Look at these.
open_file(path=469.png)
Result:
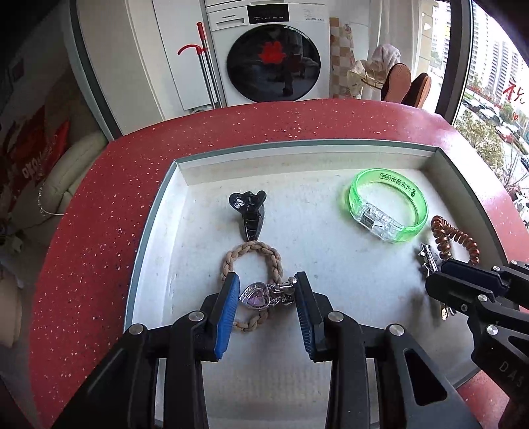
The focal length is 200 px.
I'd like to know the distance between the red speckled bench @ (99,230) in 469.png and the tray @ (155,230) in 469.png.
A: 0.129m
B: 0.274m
A: 0.129m
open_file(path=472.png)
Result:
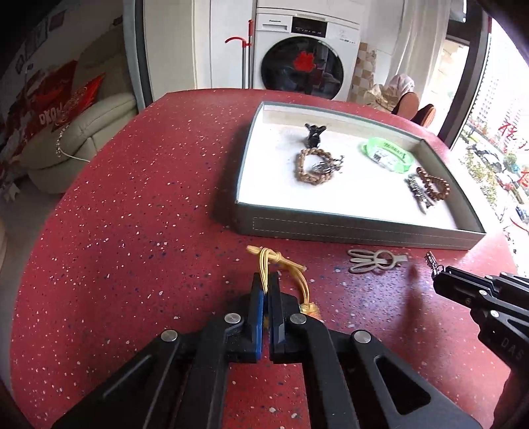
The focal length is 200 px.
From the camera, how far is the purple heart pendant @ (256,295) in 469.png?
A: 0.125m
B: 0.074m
A: 0.125m
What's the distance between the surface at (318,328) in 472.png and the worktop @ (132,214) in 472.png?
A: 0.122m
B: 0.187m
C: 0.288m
B: 0.187m
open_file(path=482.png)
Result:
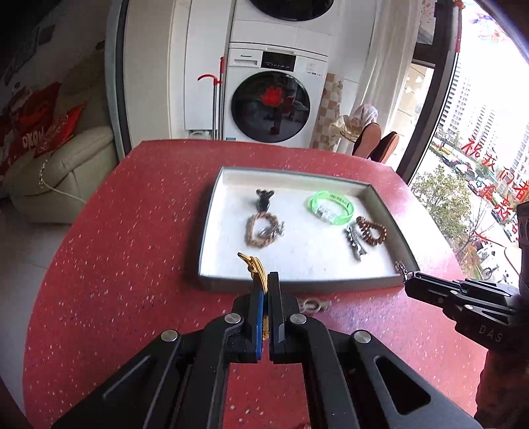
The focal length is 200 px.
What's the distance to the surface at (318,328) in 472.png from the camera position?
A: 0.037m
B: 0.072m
B: 0.072m
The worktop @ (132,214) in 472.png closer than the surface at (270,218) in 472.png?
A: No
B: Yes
A: No
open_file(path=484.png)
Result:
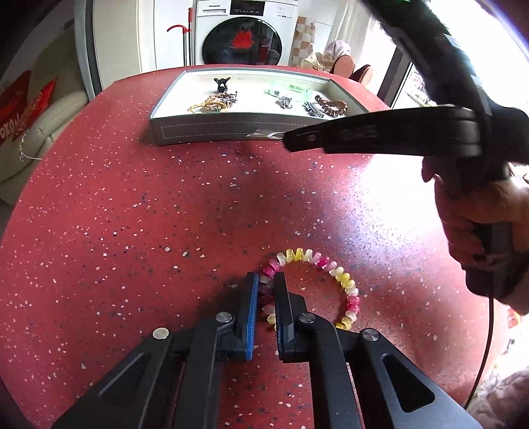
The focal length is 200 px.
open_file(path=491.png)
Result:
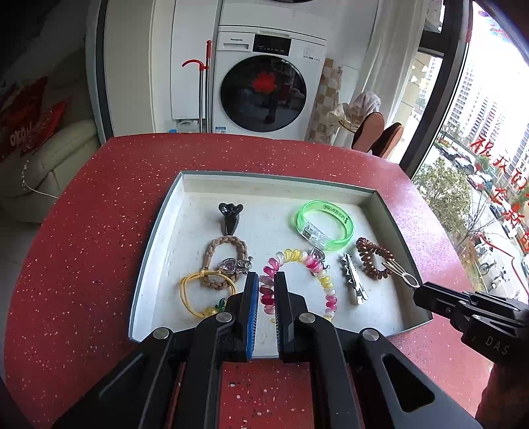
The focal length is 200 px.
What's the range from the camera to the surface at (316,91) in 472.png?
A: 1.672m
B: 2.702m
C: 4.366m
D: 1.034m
D: 1.034m
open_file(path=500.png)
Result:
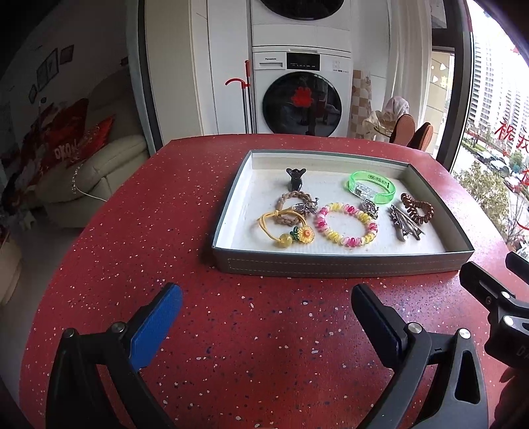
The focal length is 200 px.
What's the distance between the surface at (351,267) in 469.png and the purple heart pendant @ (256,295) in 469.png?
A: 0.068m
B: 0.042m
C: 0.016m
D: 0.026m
A: 0.068m
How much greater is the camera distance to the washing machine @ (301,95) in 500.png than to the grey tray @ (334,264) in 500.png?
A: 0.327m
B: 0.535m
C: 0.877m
C: 0.877m
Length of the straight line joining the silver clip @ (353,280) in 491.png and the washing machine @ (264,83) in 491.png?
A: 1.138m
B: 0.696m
A: 1.138m
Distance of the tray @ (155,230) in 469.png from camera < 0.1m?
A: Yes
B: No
B: No
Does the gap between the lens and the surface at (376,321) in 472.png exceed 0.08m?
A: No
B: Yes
B: Yes
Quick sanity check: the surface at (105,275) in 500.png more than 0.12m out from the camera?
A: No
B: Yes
B: Yes
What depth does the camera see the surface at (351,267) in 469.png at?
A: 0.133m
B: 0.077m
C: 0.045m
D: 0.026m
A: 0.133m
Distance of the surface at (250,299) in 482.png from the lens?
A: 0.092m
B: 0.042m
A: 0.092m
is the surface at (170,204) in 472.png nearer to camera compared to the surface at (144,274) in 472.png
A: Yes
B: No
B: No
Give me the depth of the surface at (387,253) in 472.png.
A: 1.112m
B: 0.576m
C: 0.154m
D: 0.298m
C: 0.154m
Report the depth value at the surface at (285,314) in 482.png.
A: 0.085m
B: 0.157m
A: 0.085m
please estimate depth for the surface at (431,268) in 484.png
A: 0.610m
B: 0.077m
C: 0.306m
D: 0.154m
D: 0.154m
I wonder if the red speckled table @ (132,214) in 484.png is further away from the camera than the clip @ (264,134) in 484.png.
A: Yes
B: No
B: No
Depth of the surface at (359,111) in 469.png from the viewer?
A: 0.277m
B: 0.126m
A: 0.277m
